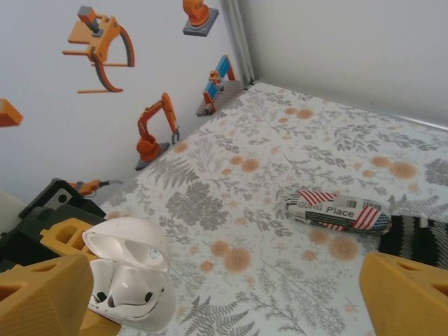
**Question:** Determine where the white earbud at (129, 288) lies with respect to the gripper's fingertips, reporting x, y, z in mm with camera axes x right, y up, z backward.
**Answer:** [-40, -16, -20]

